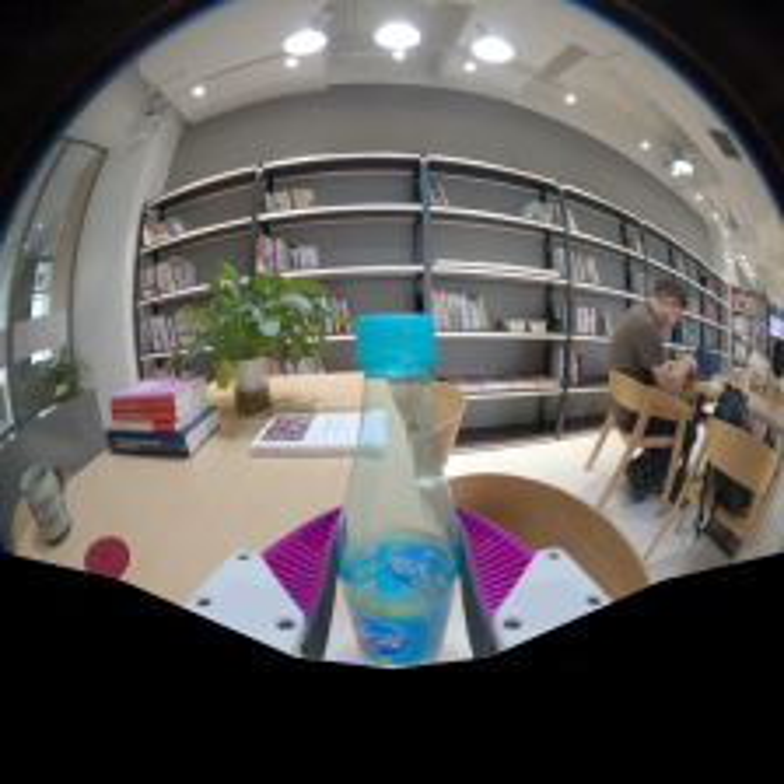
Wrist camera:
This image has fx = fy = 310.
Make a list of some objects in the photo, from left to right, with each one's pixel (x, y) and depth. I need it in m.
red book: [173, 397], 0.445 m
blue book: [194, 435], 0.483 m
green potted plant: [246, 323], 0.557 m
white book: [288, 432], 0.539 m
bookshelf: [390, 229], 1.940 m
wooden chair: [446, 400], 0.959 m
wooden chair: [537, 512], 0.403 m
wooden chair: [638, 397], 1.064 m

